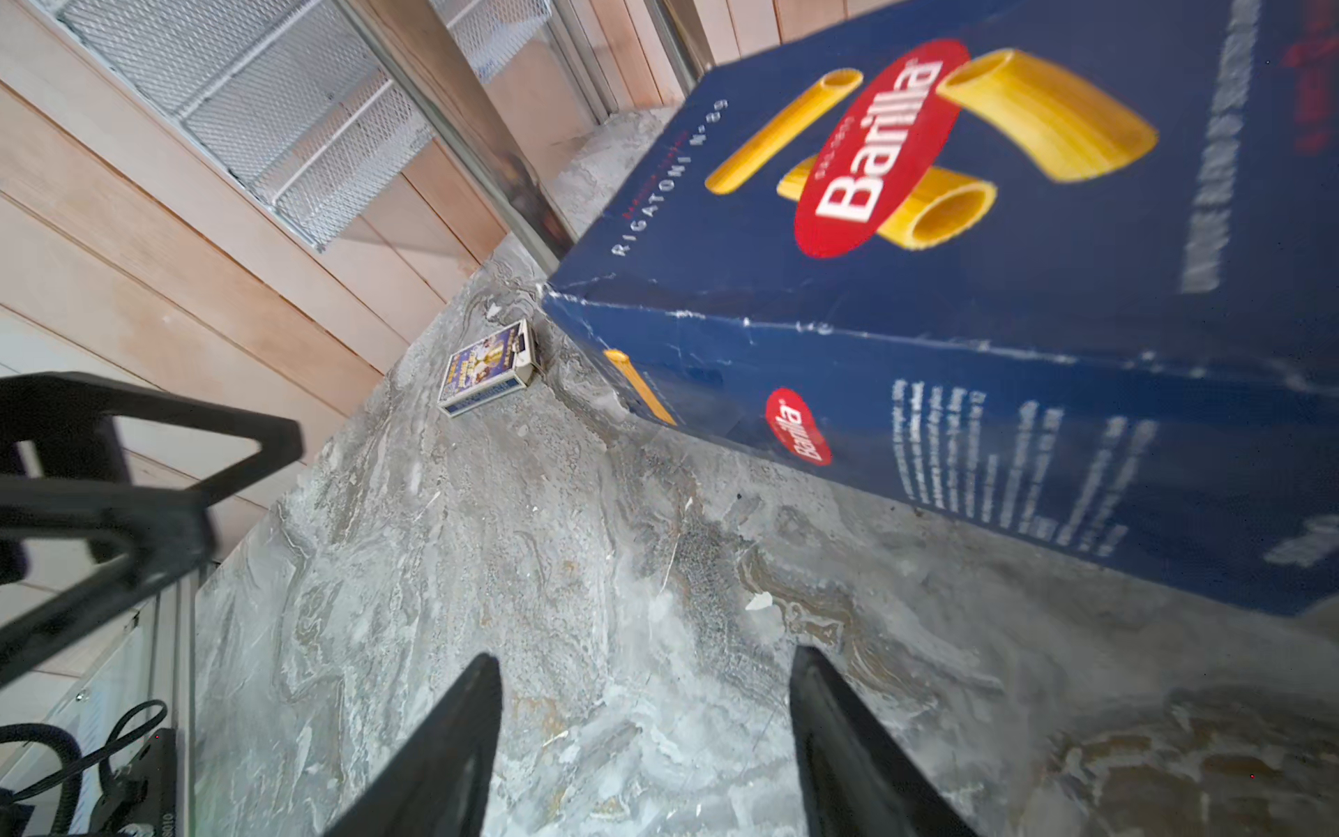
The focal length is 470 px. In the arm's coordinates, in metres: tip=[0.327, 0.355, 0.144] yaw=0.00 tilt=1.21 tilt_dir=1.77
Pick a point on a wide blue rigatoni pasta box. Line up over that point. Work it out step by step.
Wide blue rigatoni pasta box: pixel (955, 266)
Where the gripper would land: (786, 746)
Error right in the picture ≈ 0.083 m
Error up in the picture ≈ 0.062 m
Picture right, in the arm's axes = (cos(yaw), sin(yaw)) = (cos(0.00), sin(0.00)) = (1.000, 0.000)
Picture up, in the arm's axes = (-sin(yaw), cos(yaw)) = (0.000, 1.000)
Move = error right * picture right + error up * picture up = 0.083 * (1.000, 0.000) + 0.062 * (0.000, 1.000) = (0.083, 0.062) m
Target = tip + move = (0.327, 0.355) + (0.083, 0.062) = (0.410, 0.417) m
Distance to move = sqrt(0.083^2 + 0.062^2) = 0.104 m
Lined up already (within 0.02 m)? 0.104 >= 0.02, so no
